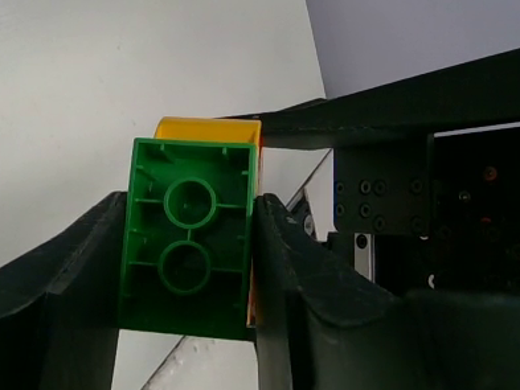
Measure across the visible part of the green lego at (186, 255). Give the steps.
Actual size ≈ 4.7 cm
Edges: (181, 334), (194, 141)
Size in the image = √((194 - 181)² + (334 - 141)²) = 193 px
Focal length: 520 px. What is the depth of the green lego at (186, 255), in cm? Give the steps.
Depth = focal length · actual size / size in the image = 520 · 4.7 / 193 = 12.7 cm
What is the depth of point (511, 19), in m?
0.666
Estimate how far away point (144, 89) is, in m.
0.476
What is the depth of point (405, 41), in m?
0.752
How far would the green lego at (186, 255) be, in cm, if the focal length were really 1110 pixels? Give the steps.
Depth = focal length · actual size / size in the image = 1110 · 4.7 / 193 = 27.0 cm
